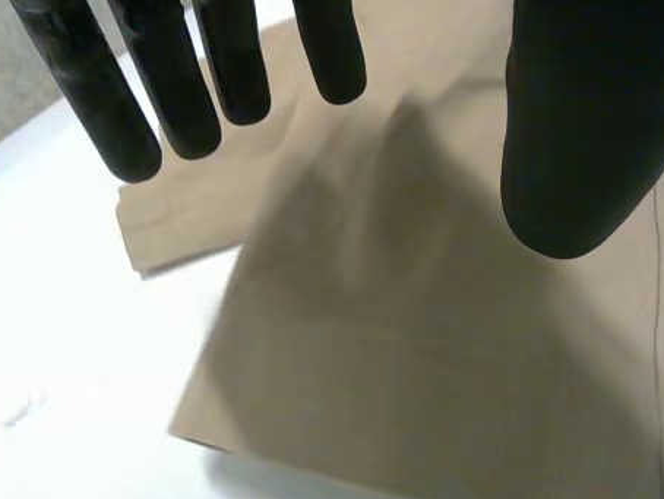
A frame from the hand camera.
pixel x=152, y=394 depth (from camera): 0.24 m.
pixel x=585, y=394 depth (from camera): 0.15 m.
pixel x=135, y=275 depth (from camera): 0.32 m.
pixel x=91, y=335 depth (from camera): 0.29 m.
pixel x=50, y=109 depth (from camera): 0.72 m.
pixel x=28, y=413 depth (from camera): 0.27 m.
